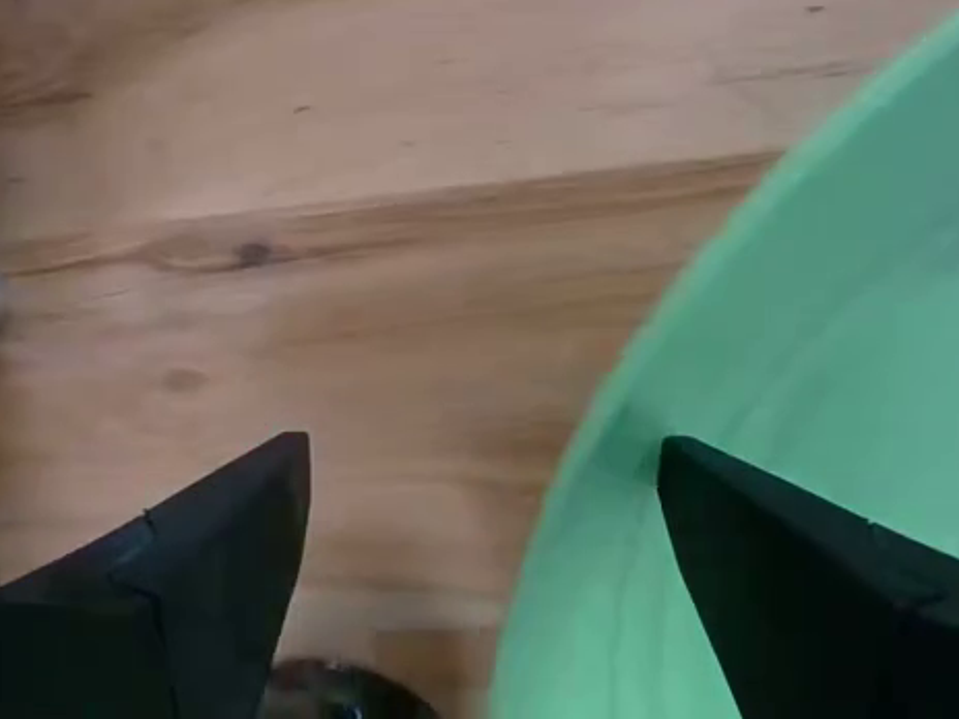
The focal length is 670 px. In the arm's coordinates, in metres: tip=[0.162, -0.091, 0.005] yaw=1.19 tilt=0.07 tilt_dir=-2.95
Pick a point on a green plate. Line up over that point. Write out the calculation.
Green plate: at (864, 348)
Spot straight below the gripper: (491, 420)
Gap right in the image: about 0.064 m
Gap up in the image: about 0.017 m
Image right, in the arm's axes = (cos(yaw), sin(yaw)) = (cos(1.19), sin(1.19)) = (0.372, 0.928)
Image up, in the arm's axes = (-sin(yaw), cos(yaw)) = (-0.928, 0.372)
Move = gap right * image right + gap up * image up = 0.064 * (0.372, 0.928) + 0.017 * (-0.928, 0.372) = (0.008, 0.066) m
Target = tip + move = (0.162, -0.091) + (0.008, 0.066) = (0.170, -0.025) m
Length of the move = sqrt(0.008^2 + 0.066^2) = 0.066 m
Lined up to begin with (within 0.02 m)? 0.066 >= 0.02, so no
